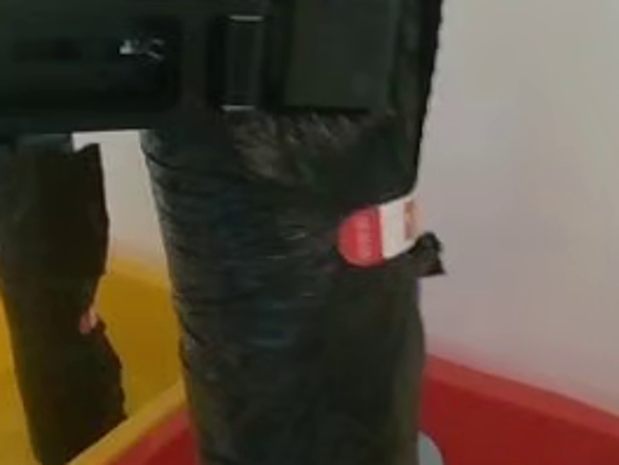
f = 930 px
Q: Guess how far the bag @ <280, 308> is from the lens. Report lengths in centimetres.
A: About 18.2 centimetres.
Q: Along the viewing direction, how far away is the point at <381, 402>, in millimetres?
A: About 198 millimetres.
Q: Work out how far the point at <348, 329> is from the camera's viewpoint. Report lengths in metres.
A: About 0.187 metres.
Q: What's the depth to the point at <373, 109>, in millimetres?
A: About 173 millimetres.
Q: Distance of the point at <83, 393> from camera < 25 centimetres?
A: No.
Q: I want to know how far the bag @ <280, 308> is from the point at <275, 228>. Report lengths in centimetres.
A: About 1.7 centimetres.
